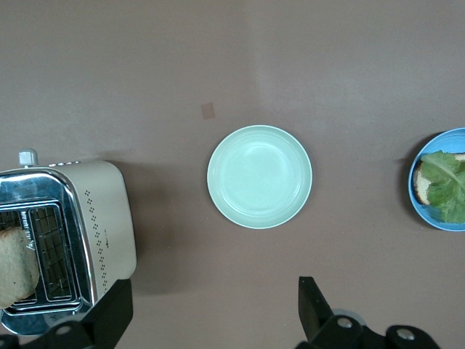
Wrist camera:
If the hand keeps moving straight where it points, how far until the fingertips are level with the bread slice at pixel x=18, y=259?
0.228 metres
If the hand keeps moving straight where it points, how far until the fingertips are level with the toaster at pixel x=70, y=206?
0.224 metres
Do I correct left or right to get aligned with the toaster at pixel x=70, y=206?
left
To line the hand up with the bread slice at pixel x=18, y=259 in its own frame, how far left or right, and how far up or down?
0.299 metres left / 0.076 metres down
